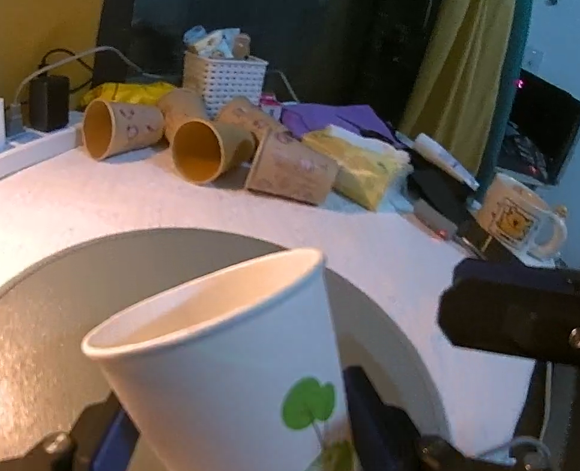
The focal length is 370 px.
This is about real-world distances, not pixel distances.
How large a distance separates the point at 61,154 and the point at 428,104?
1.029 m

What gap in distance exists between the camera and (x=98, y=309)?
0.202m

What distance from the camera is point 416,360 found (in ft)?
0.786

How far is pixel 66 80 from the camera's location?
0.351 metres

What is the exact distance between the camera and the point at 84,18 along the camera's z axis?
1.160 feet

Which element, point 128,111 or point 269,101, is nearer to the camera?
point 128,111

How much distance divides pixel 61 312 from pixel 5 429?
0.086 m

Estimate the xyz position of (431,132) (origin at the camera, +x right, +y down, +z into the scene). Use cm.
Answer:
(45.5, -33.3, 108.7)

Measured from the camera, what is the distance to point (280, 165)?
14.06 inches

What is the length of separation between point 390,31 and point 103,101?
0.958 meters

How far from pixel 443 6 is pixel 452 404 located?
111.4 centimetres

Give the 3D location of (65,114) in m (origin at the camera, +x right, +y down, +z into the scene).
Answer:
(-0.263, -0.157, 0.372)

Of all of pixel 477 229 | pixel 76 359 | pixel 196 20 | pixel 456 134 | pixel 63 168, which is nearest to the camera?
pixel 76 359

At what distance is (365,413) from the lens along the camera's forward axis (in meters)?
0.092

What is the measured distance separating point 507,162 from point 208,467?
1.506 meters

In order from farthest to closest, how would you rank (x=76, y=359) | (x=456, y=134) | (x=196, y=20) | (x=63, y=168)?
1. (x=456, y=134)
2. (x=196, y=20)
3. (x=63, y=168)
4. (x=76, y=359)

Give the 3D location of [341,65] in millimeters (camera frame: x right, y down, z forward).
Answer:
(185, -571, 1137)

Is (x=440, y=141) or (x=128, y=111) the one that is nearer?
(x=128, y=111)

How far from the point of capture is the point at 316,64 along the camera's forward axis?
42.64 inches

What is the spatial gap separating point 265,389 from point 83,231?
256 mm

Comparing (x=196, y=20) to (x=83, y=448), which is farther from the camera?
(x=196, y=20)

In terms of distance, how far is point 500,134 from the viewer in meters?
1.041

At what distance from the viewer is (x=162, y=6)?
1.830ft
